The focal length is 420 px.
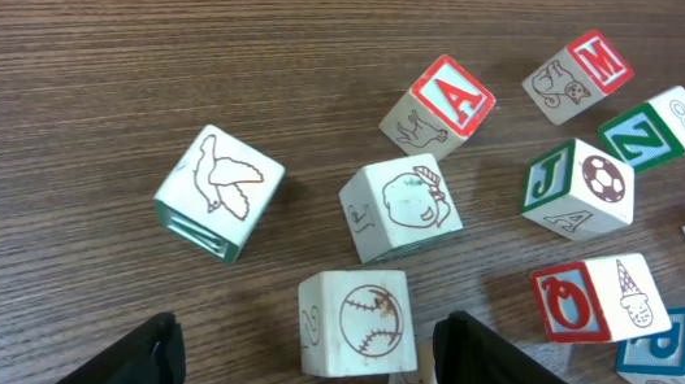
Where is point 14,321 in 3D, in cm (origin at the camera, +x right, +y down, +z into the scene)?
(-10.1, 4.0, 12.3)

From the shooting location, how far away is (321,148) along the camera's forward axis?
17.8cm

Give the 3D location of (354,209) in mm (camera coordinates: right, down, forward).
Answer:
(4, 7, 160)

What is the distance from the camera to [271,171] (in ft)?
0.440

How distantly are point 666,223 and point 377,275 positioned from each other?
18.1 centimetres

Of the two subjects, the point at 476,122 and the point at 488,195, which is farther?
the point at 488,195

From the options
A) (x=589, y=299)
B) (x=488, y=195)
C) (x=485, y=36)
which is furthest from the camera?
(x=485, y=36)

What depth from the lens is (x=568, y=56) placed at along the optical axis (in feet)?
0.666

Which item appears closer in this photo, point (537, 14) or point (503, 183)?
point (503, 183)

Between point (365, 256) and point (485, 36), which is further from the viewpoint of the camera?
point (485, 36)

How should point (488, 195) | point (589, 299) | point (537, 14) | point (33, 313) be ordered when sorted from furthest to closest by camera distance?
1. point (537, 14)
2. point (488, 195)
3. point (589, 299)
4. point (33, 313)

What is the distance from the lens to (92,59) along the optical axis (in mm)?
160

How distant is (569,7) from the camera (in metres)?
0.270

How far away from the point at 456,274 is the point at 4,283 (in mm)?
162

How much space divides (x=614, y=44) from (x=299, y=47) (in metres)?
0.206

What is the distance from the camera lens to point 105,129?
152mm

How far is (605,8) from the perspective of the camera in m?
0.283

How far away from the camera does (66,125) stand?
0.148 metres

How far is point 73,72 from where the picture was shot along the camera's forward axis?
0.510ft

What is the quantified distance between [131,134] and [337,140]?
0.082 metres

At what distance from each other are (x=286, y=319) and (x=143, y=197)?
0.222ft

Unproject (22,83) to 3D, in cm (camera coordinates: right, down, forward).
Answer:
(-11.9, -4.0, 14.8)
